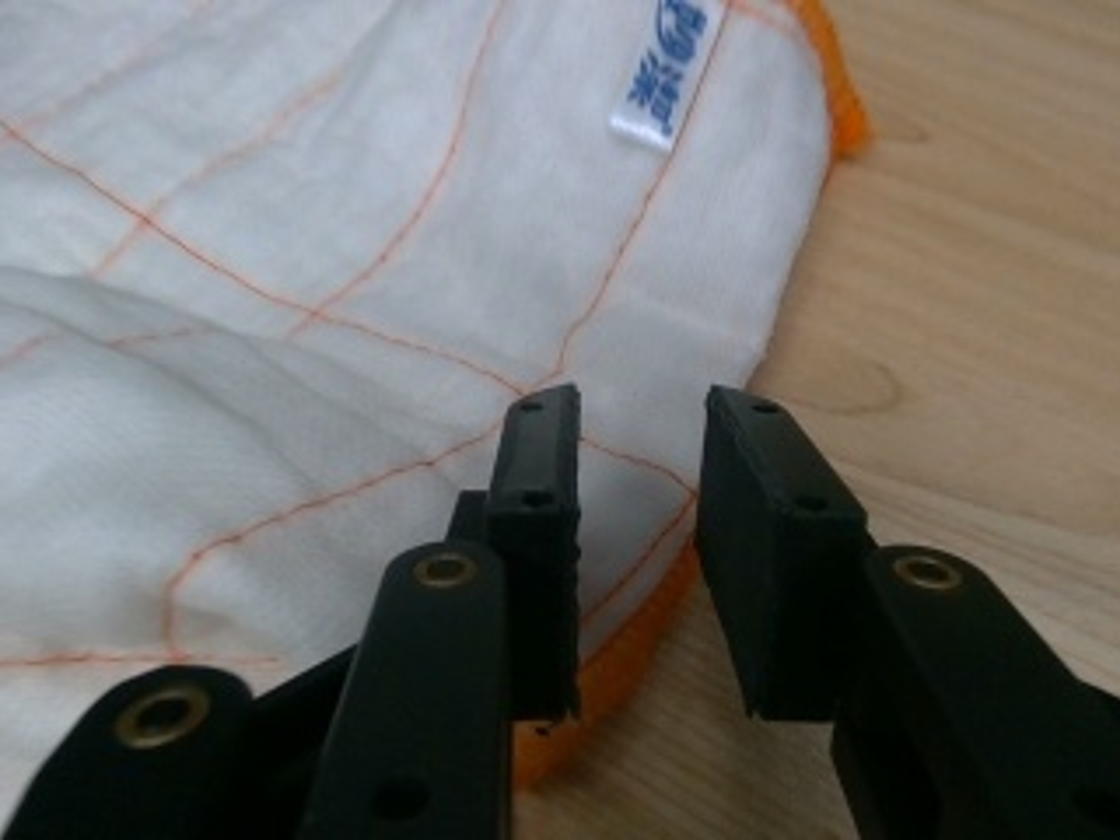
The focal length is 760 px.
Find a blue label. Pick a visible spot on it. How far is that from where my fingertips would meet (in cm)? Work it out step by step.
Where the fingertips would meet: at (626, 463), depth ≈ 11.2 cm
Blue label: at (666, 64), depth ≈ 15.7 cm
Ahead = object depth - fingertip depth = 15.7 - 11.2 = 4.5 cm
Right of the fingertips ≈ 1.2 cm
Down from the fingertips ≈ -8.0 cm
Distance = sqrt(ahead^2 + right^2 + down^2) = sqrt(4.5^2 + 1.2^2 + (-8.0)^2) = 9.3 cm
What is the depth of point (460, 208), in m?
0.151
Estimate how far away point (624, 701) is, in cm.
11.5
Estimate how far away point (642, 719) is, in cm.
11.4
